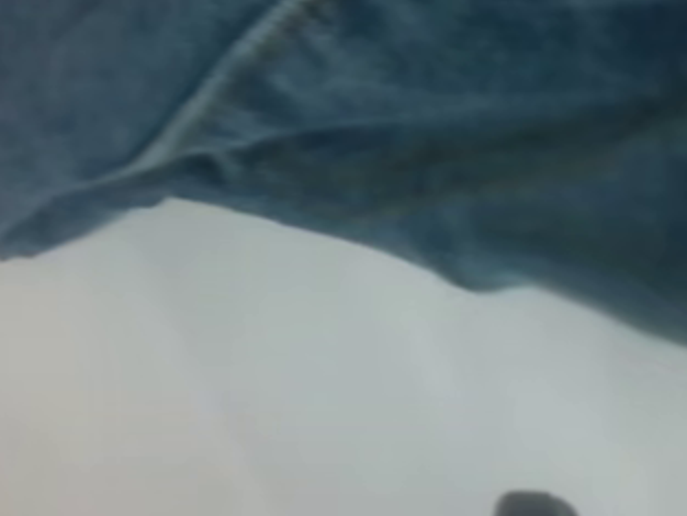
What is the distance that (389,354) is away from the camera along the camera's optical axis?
23.7cm

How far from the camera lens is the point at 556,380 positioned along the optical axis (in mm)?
201

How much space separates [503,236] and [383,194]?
2.5 centimetres

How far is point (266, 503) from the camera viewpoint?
0.300 m

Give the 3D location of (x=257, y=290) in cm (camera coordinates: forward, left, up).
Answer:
(26.8, 1.7, -0.7)

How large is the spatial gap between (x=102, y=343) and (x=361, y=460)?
11.1 cm

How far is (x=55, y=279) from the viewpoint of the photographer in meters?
0.356

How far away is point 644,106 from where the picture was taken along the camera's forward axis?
0.141 meters

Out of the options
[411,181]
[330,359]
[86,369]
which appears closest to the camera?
[411,181]

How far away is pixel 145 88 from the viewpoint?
0.212 meters

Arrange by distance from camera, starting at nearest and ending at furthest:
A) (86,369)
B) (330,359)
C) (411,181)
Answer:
(411,181) < (330,359) < (86,369)

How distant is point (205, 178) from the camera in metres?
0.233

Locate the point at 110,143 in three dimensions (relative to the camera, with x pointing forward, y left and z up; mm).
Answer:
(230, 39, 19)

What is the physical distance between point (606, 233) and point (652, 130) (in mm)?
19

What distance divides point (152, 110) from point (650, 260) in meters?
0.092

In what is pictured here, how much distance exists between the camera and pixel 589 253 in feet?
0.528

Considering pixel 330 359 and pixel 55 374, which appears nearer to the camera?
pixel 330 359

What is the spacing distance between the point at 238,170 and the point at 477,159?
62 mm

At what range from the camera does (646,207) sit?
149mm

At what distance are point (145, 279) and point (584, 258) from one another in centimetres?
16.7

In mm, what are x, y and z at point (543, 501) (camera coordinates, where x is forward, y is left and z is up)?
(122, -18, -22)

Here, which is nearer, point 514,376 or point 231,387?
point 514,376

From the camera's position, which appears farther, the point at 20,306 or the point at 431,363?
the point at 20,306
